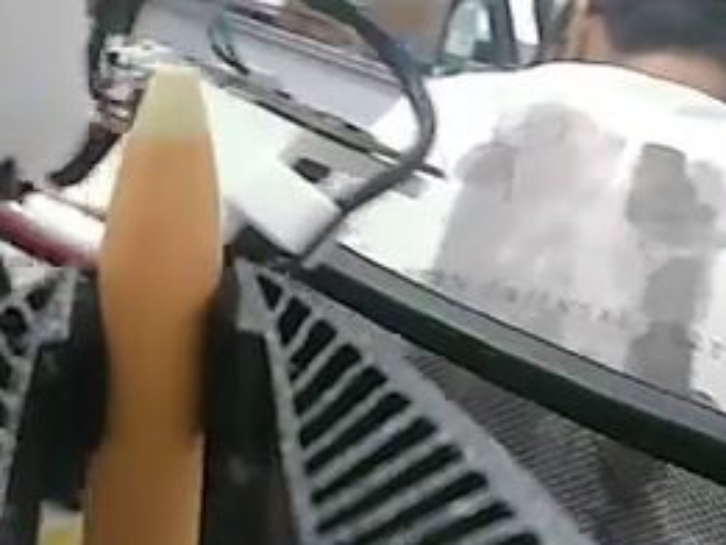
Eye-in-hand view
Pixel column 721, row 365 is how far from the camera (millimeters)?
755 millimeters
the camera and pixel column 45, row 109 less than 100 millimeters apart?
No
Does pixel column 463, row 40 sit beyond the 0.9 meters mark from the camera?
Yes
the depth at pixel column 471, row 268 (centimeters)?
81.5 centimeters
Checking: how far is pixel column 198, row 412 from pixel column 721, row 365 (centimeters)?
66.4 centimeters
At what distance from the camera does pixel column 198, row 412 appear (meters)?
0.130 meters
